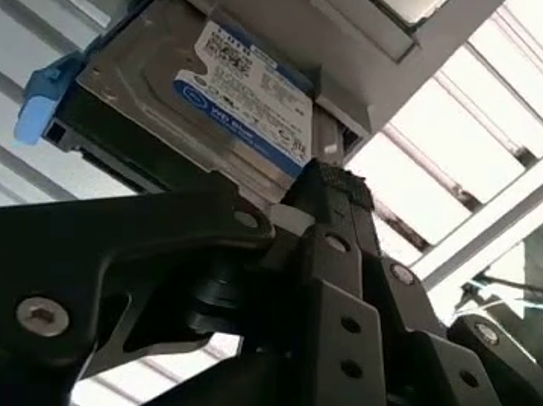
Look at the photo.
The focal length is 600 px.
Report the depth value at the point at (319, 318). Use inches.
Approximately 3.5 in.
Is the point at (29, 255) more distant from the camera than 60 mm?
Yes.
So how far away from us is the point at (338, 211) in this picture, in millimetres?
Approximately 139 mm.
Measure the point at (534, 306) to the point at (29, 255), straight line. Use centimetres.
Approximately 146.2 cm.
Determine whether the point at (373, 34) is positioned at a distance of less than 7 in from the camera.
No.
